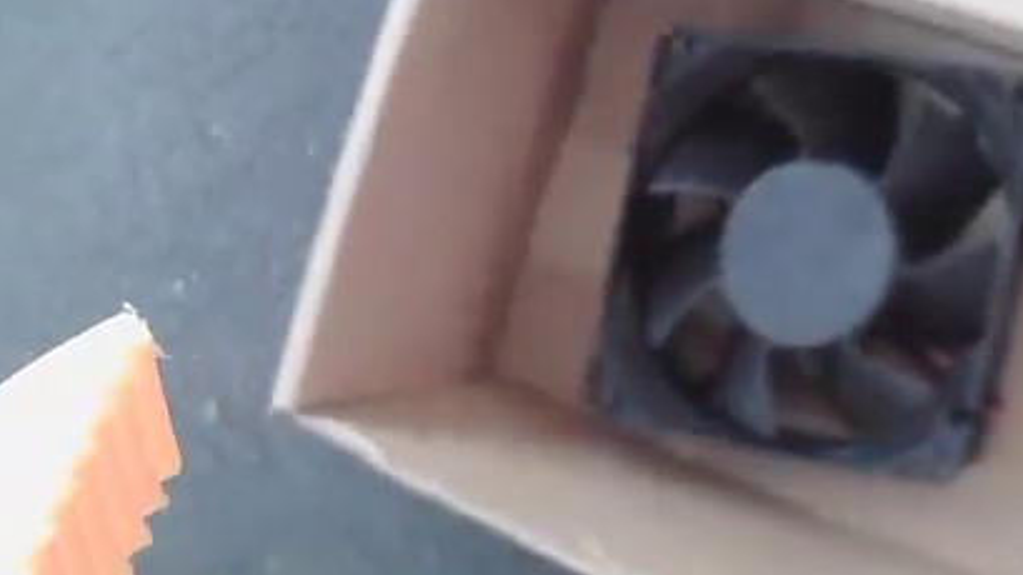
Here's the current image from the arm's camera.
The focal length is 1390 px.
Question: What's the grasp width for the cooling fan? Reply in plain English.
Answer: About 9.3 cm.

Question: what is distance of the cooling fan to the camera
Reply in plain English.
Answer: The depth is 31.1 cm.

